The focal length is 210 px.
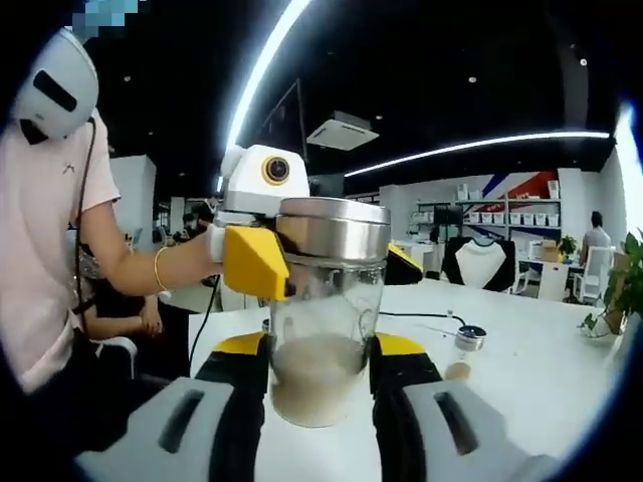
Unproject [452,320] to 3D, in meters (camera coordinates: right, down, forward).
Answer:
(0.424, 0.257, 0.538)

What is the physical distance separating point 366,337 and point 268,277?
0.055 m

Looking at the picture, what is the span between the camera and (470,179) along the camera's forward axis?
415.0cm

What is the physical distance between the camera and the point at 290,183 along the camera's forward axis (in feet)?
0.600

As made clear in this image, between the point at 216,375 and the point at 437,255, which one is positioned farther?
the point at 437,255

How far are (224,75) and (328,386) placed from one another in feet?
9.605

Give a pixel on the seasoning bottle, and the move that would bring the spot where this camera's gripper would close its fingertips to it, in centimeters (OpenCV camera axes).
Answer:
(322,331), offset (-1.0, -1.8, -4.8)

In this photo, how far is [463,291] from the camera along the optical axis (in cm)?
81.4

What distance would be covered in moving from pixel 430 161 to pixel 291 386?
5.717 meters

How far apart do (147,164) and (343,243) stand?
17.138 ft

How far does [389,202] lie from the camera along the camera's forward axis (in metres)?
5.939

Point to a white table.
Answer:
[522, 382]

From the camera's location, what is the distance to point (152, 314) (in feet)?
1.877

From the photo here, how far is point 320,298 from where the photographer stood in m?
0.079

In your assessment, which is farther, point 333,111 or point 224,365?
point 333,111

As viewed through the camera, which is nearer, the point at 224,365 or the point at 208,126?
the point at 224,365

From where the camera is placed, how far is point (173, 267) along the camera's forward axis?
23.0cm

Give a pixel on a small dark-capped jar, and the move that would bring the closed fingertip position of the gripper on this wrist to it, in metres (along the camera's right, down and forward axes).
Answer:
(469, 339), offset (0.222, 0.099, 0.110)

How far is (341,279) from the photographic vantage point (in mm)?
78

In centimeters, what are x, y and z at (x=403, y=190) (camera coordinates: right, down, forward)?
(249.0, -146.1, 576.2)
